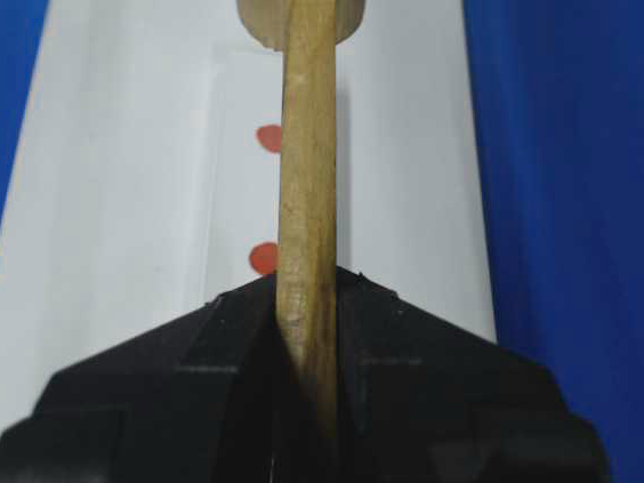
Let me know the depth of pixel (x=515, y=37). Answer in a sentence.
It's roughly 44.2 cm from the lens.
How far away does pixel (x=322, y=372) sit from the point where this was shot? Answer in a sentence.
It's roughly 12.0 cm from the lens.
What distance is pixel (x=73, y=271) from the camera at? Tell me briefly.
Roughly 32.0 cm from the viewpoint.
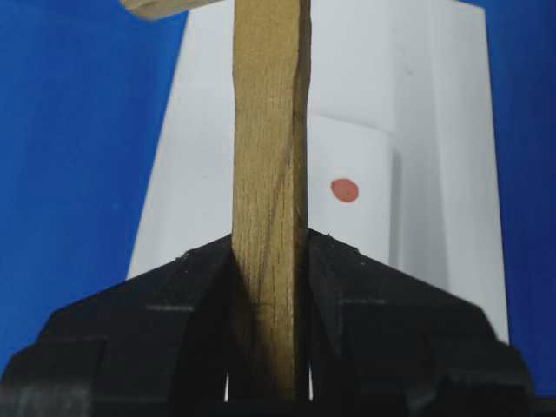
Let me know the depth of pixel (x=100, y=228). Answer in a sentence.
It's roughly 31.4 cm from the lens.
How far away does pixel (x=241, y=268) sit from the point where this was shot? Answer in a sentence.
It's roughly 12.8 cm from the lens.
What distance is pixel (x=35, y=220) from the camera at? Tell me briefly.
Roughly 30.9 cm from the viewpoint.
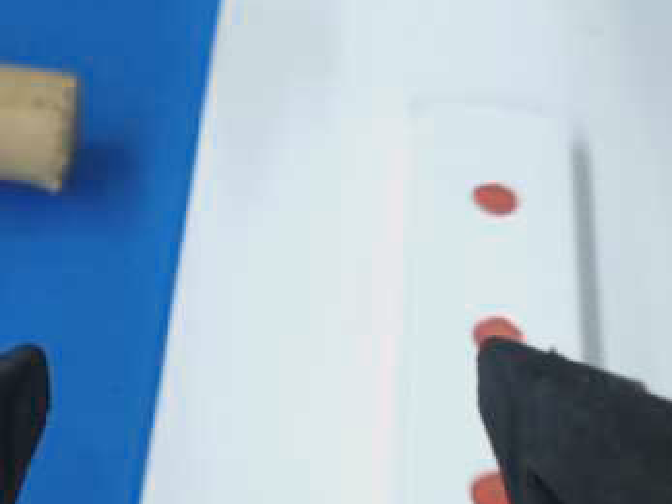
Let me know the depth of pixel (x=394, y=144). Answer in a sentence.
It's roughly 48.5 cm from the lens.
How far away does pixel (x=645, y=249) sit from the point where this was shot? Answer in a sentence.
It's roughly 46.3 cm from the lens.
What distance is pixel (x=122, y=90) from the camera at? Tell me briefly.
Roughly 49.0 cm from the viewpoint.
